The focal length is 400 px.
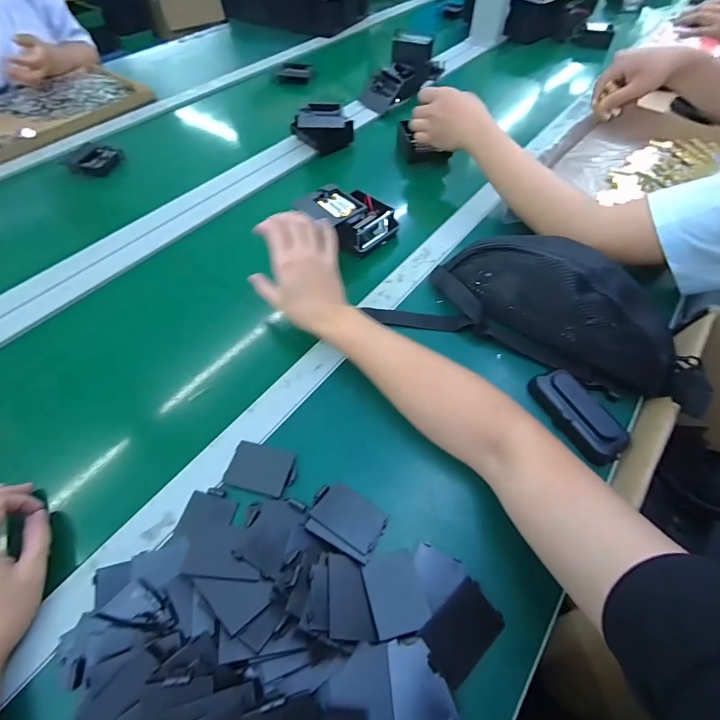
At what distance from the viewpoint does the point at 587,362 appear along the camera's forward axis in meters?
0.45

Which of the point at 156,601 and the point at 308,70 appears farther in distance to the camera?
the point at 308,70

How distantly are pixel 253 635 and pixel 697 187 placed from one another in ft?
2.04

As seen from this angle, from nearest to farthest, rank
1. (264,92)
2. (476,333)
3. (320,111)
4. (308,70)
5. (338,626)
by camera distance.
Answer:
(338,626) < (476,333) < (320,111) < (308,70) < (264,92)

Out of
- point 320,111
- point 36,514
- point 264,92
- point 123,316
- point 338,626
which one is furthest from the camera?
point 264,92

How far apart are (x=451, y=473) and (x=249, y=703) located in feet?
0.79

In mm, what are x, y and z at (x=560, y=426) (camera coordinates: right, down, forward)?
(212, 70, 419)

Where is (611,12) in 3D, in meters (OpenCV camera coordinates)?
(0.870, -1.203, 1.371)

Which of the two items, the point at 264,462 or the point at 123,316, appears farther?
the point at 123,316

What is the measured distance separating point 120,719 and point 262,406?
0.26 meters

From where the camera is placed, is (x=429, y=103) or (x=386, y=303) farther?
(x=429, y=103)

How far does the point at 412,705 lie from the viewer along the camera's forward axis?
0.29 meters

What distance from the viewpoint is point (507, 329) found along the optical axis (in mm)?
483

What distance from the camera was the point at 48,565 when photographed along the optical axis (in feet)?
1.08

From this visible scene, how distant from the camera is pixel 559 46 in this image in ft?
3.83

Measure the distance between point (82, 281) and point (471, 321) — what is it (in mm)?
535

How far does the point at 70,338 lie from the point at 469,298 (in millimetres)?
560

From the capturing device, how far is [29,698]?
288 millimetres

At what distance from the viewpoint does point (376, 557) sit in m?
0.34

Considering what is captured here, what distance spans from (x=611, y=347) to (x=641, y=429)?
90mm

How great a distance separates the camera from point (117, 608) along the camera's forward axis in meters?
0.30

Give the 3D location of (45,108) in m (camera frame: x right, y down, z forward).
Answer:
(-0.669, -0.533, 0.840)

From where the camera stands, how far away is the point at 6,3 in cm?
83.9
